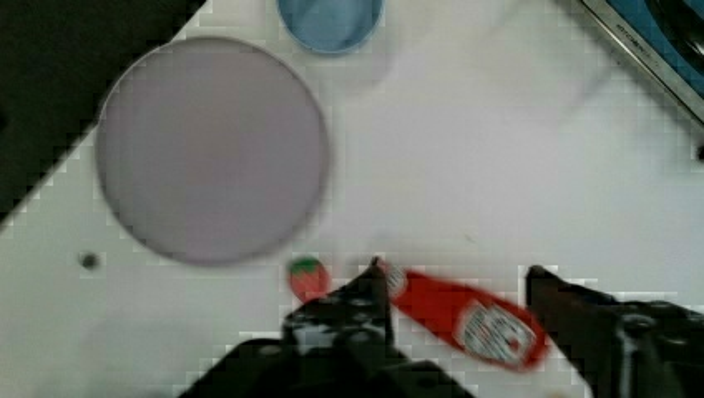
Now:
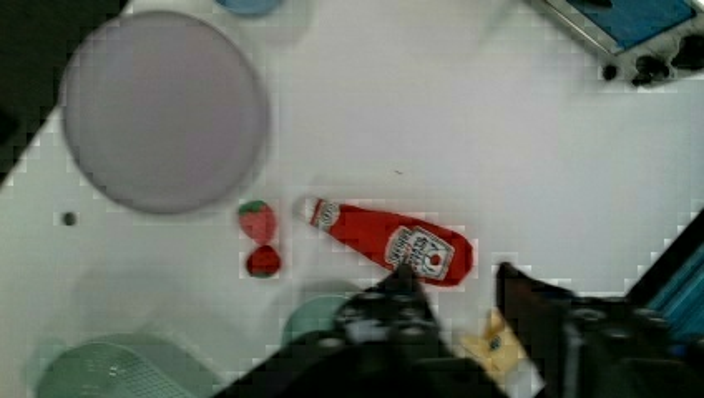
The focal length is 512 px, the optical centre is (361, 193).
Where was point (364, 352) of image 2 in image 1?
on the gripper
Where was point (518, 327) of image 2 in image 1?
on the gripper
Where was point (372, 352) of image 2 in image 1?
on the gripper
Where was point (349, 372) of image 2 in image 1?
on the gripper
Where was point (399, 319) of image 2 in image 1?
on the gripper
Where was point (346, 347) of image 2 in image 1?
on the gripper
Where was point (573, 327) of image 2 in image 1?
on the gripper
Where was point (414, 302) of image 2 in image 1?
on the gripper
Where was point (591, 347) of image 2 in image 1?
on the gripper
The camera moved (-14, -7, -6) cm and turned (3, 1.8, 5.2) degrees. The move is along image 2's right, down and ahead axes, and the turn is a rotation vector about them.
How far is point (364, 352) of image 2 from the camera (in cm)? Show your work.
Match in image 1: it moves with the camera, so can't triangulate
Estimated depth ≈ 11.1 cm
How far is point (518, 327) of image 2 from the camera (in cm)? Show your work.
Match in image 1: it moves with the camera, so can't triangulate
Estimated depth ≈ 14.0 cm
